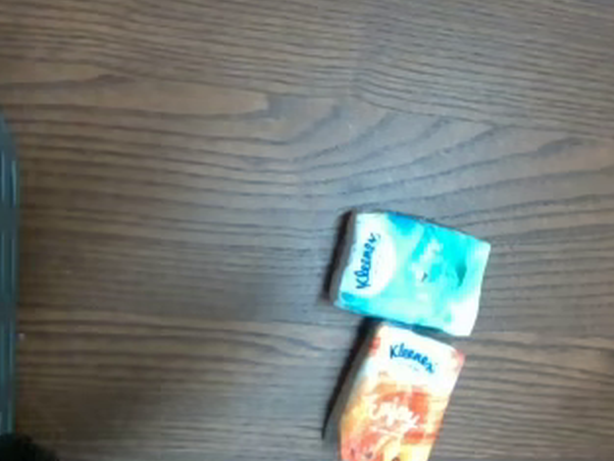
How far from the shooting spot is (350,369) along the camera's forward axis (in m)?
0.348

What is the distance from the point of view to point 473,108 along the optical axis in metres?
0.361

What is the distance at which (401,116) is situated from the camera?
355 mm

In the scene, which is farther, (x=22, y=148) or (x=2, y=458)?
(x=22, y=148)

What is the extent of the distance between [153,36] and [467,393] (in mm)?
259

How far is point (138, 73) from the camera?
1.108 ft

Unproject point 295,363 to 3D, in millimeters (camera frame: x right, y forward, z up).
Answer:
(-6, 345, -72)

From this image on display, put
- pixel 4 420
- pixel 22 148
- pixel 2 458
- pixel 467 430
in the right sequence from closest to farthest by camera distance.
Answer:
1. pixel 2 458
2. pixel 4 420
3. pixel 22 148
4. pixel 467 430

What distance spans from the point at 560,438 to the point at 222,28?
30.2 centimetres

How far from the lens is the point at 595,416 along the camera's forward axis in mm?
367

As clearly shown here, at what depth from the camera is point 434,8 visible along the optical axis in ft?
1.181

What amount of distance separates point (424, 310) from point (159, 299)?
5.41 inches

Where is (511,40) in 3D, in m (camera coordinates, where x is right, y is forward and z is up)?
(0.119, 0.365, 0.111)

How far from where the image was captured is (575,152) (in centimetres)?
36.9

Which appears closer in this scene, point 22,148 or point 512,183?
point 22,148

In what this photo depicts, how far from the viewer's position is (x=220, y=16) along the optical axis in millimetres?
344

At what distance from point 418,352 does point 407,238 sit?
6.0 cm

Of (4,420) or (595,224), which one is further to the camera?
(595,224)

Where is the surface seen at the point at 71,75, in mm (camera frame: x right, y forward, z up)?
(-118, 333, 78)

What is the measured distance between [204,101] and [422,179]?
12.6cm

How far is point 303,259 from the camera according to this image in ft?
1.135

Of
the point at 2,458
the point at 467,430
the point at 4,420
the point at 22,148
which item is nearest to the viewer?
the point at 2,458

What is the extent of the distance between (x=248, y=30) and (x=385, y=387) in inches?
7.94
